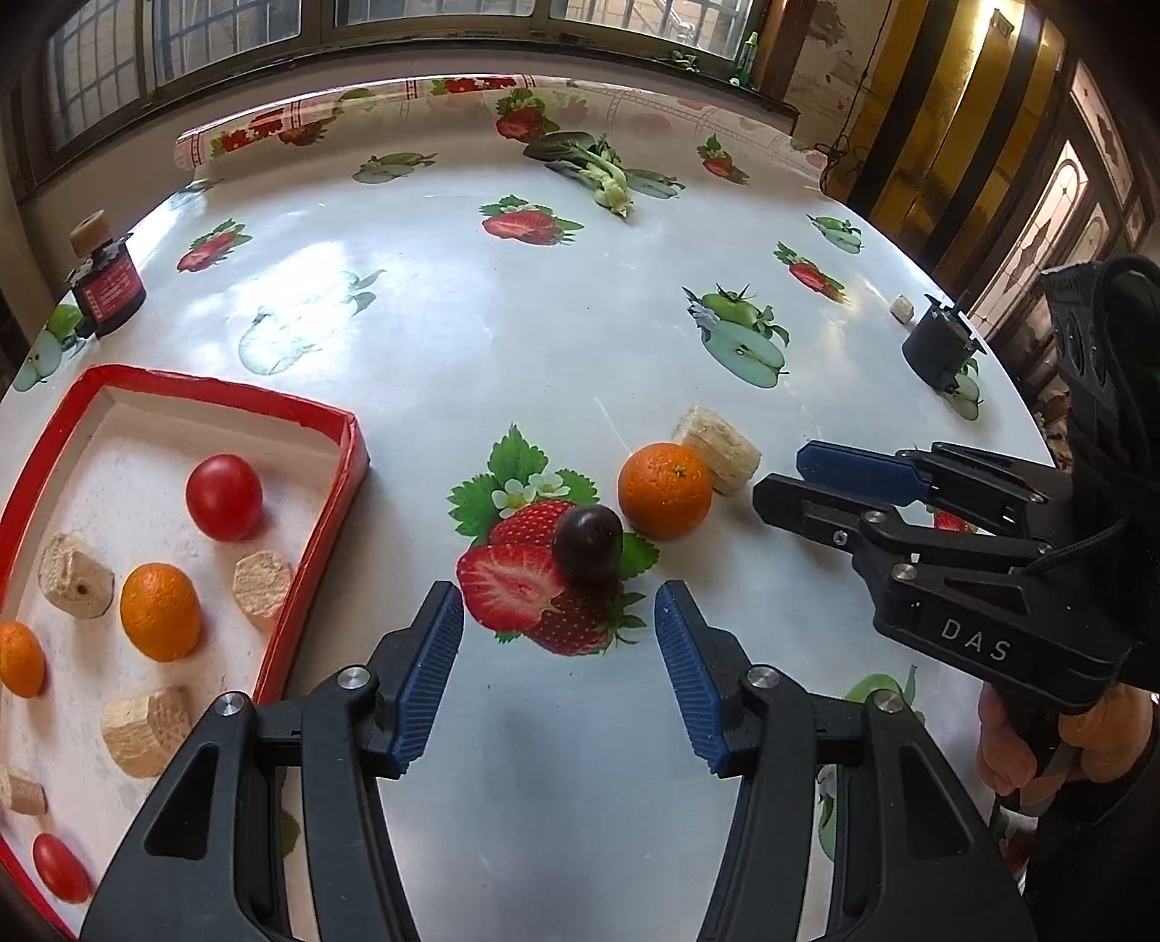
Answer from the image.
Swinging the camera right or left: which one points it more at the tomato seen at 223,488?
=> left
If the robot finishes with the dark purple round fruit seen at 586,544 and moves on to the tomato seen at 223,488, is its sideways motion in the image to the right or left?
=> left
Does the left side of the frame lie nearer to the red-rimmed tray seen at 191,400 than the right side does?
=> yes
